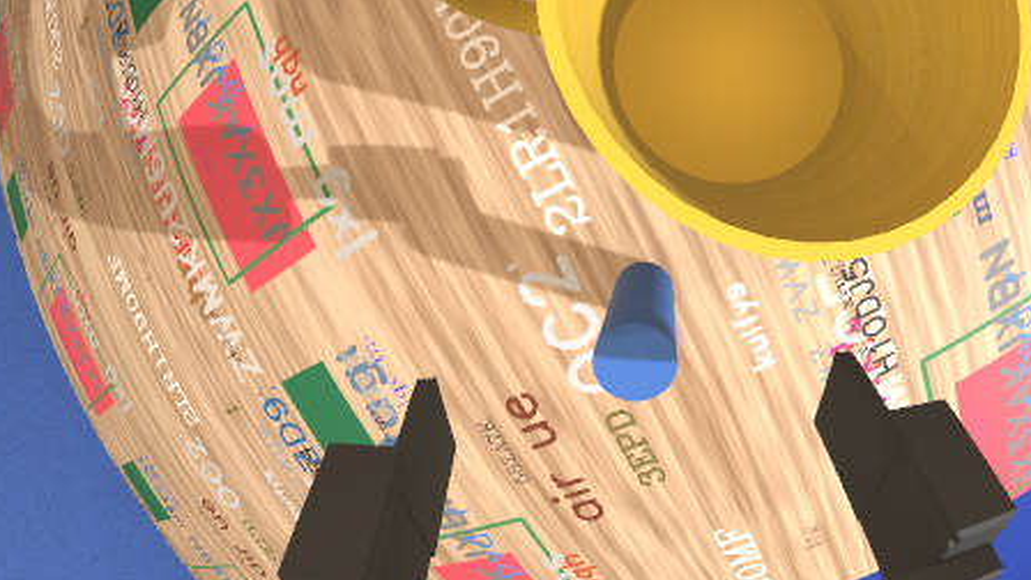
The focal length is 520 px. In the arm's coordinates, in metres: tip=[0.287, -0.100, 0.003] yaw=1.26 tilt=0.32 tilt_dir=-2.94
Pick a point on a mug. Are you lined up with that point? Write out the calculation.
Mug: at (774, 21)
Going straight down, the gripper lands at: (646, 351)
Error right in the picture ≈ 0.046 m
Error up in the picture ≈ 0.092 m
Picture right, in the arm's axes = (cos(yaw), sin(yaw)) = (cos(1.26), sin(1.26)) = (0.306, 0.952)
Picture up, in the arm's axes = (-sin(yaw), cos(yaw)) = (-0.952, 0.306)
Move = error right * picture right + error up * picture up = 0.046 * (0.306, 0.952) + 0.092 * (-0.952, 0.306) = (-0.074, 0.072) m
New position = tip + move = (0.287, -0.100) + (-0.074, 0.072) = (0.213, -0.028) m
Length of the move = sqrt((-0.074)^2 + 0.072^2) = 0.103 m
Lined up (within 0.02 m)? 0.103 >= 0.02, so no
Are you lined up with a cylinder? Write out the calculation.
Cylinder: at (638, 334)
Going straight down, the gripper lands at: (646, 351)
Error right in the picture ≈ -0.002 m
Error up in the picture ≈ 0.005 m
Picture right, in the arm's axes = (cos(yaw), sin(yaw)) = (cos(1.26), sin(1.26)) = (0.306, 0.952)
Picture up, in the arm's axes = (-sin(yaw), cos(yaw)) = (-0.952, 0.306)
Move = error right * picture right + error up * picture up = -0.002 * (0.306, 0.952) + 0.005 * (-0.952, 0.306) = (-0.005, 0.000) m
New position = tip + move = (0.287, -0.100) + (-0.005, 0.000) = (0.282, -0.100) m
Length of the move = sqrt((-0.005)^2 + 0.000^2) = 0.005 m
Lined up (within 0.02 m)? 0.005 < 0.02, so yes
